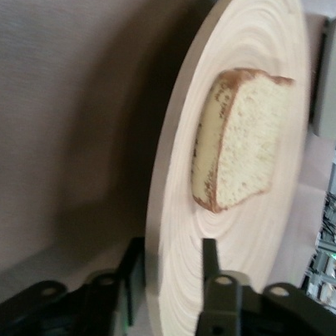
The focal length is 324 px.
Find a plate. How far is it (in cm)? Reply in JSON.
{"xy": [258, 44], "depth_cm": 25.7}
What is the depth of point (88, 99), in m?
0.151
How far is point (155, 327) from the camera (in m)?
0.170
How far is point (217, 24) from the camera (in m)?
0.165
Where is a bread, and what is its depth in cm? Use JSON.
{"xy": [241, 140], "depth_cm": 24.4}
